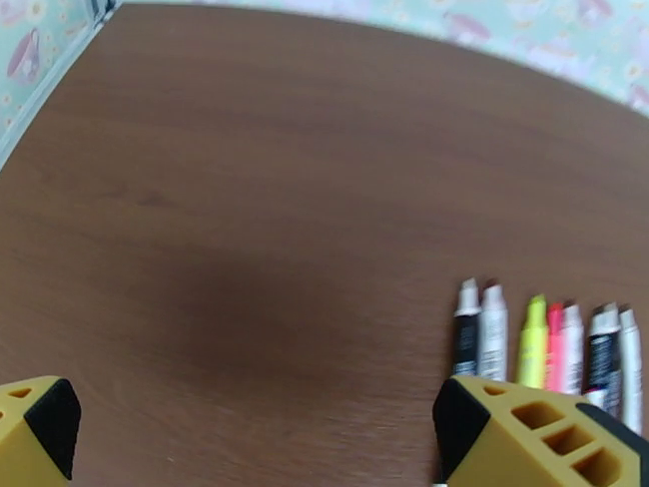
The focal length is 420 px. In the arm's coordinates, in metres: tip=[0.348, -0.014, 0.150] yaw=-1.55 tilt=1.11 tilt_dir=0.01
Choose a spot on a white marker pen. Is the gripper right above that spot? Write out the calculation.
White marker pen: pixel (493, 319)
Going straight down, the gripper lands at: (263, 435)
Gap right in the picture ≈ 0.143 m
Gap up in the picture ≈ 0.054 m
Picture right, in the arm's axes = (cos(yaw), sin(yaw)) = (cos(-1.55), sin(-1.55)) = (0.021, -1.000)
Picture up, in the arm's axes = (-sin(yaw), cos(yaw)) = (1.000, 0.021)
Move = gap right × picture right + gap up × picture up = 0.143 × (0.021, -1.000) + 0.054 × (1.000, 0.021) = (0.057, -0.142) m
New position = tip + move = (0.348, -0.014) + (0.057, -0.142) = (0.405, -0.156) m
Length of the move = √(0.057² + (-0.142)²) = 0.153 m
Lined up (within 0.02 m)? 0.153 ≥ 0.02, so no
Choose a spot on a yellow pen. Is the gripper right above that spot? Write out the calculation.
Yellow pen: pixel (532, 359)
Going straight down, the gripper lands at: (263, 435)
Gap right in the picture ≈ 0.171 m
Gap up in the picture ≈ 0.023 m
Picture right, in the arm's axes = (cos(yaw), sin(yaw)) = (cos(-1.55), sin(-1.55)) = (0.021, -1.000)
Picture up, in the arm's axes = (-sin(yaw), cos(yaw)) = (1.000, 0.021)
Move = gap right × picture right + gap up × picture up = 0.171 × (0.021, -1.000) + 0.023 × (1.000, 0.021) = (0.027, -0.171) m
New position = tip + move = (0.348, -0.014) + (0.027, -0.171) = (0.375, -0.185) m
Length of the move = √(0.027² + (-0.171)²) = 0.173 m
Lined up (within 0.02 m)? 0.173 ≥ 0.02, so no
